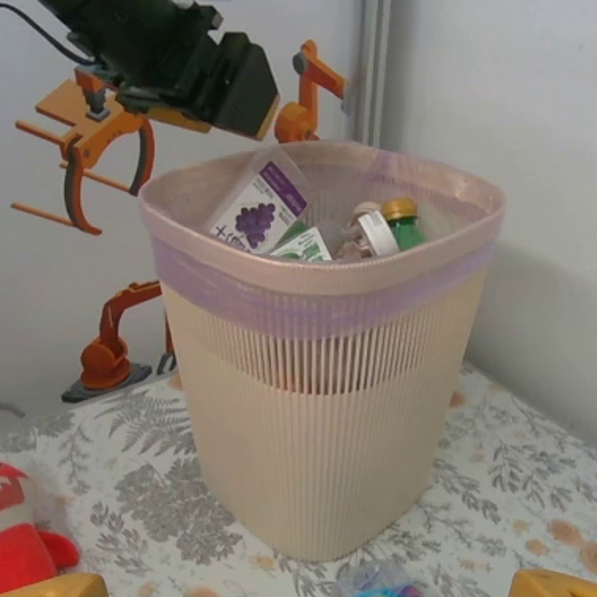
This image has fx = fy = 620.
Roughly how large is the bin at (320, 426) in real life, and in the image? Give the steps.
Physical size ≈ 36.9 cm
Opposite edges: (307, 141), (394, 520)
Apparent size = sqrt((394 - 307)^2 + (520 - 141)^2) = 389 px
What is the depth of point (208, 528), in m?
0.59
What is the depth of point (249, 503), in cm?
56.3
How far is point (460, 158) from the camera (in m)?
0.80
